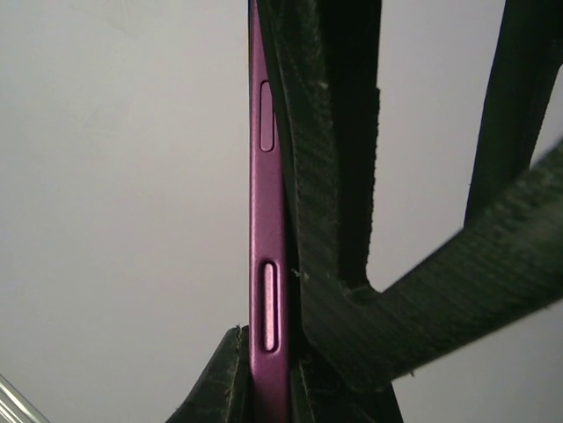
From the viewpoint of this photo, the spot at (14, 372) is 604 mm away.
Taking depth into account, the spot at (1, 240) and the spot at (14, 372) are 225 mm apart.
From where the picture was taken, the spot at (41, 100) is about 509 mm away.
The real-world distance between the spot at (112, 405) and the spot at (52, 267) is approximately 230 mm.
